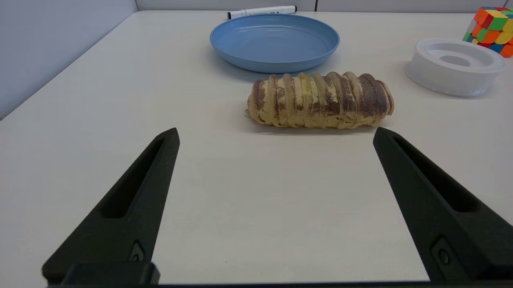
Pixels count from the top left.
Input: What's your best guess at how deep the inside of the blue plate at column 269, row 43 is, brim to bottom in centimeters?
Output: 2.2 centimetres
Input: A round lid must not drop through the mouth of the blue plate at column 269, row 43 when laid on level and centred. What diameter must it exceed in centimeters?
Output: 19.5 centimetres
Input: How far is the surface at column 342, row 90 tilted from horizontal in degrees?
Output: 15°
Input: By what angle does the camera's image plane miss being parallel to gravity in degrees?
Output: 42°
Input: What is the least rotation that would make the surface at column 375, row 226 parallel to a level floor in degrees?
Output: 0°
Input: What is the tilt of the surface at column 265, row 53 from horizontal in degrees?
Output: 1°
